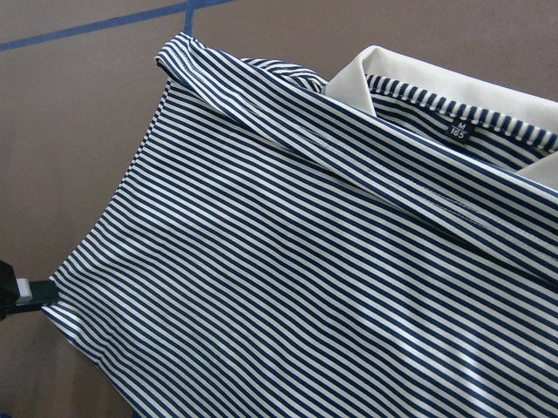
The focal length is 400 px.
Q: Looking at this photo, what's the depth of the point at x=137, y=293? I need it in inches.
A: 12.0
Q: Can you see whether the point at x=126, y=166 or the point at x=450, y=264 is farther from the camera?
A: point at x=126, y=166
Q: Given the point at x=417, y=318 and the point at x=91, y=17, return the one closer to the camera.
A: point at x=417, y=318
